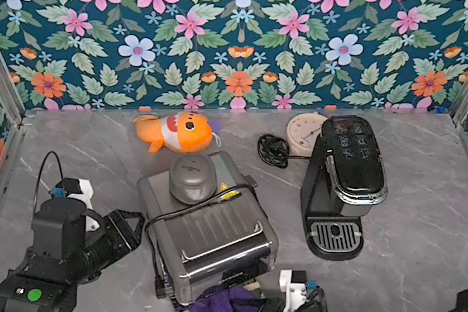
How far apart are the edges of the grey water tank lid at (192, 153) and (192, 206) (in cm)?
8.3
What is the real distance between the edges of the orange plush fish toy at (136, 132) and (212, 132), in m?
0.20
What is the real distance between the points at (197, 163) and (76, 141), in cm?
57.0
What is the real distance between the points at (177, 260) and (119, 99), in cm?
67.5
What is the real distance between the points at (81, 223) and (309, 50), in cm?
75.3
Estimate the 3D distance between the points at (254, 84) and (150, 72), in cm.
26.9
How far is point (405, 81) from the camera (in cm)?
119.8
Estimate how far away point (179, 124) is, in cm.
107.3
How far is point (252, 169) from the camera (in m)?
1.11
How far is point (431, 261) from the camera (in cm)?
96.4
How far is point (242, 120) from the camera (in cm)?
121.9
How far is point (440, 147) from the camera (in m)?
1.16
